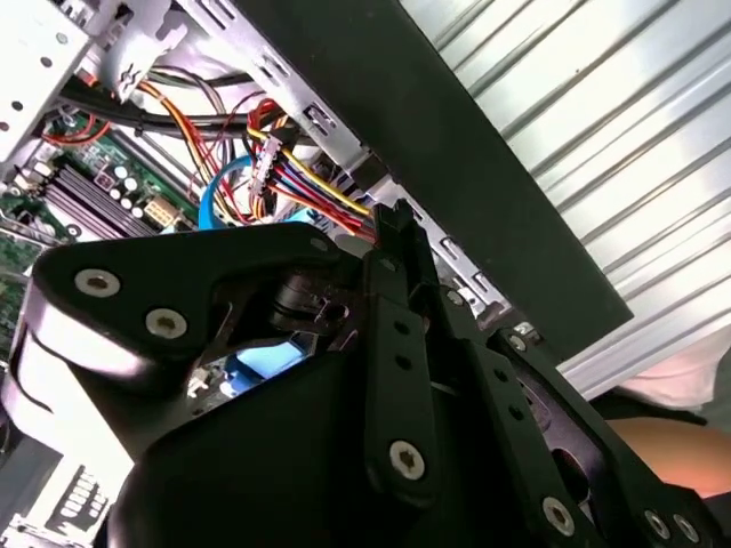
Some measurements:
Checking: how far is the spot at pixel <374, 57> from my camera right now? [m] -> 0.138
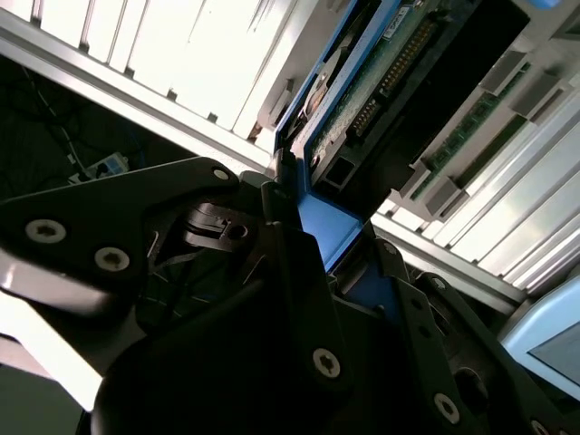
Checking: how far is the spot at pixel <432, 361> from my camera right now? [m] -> 0.078
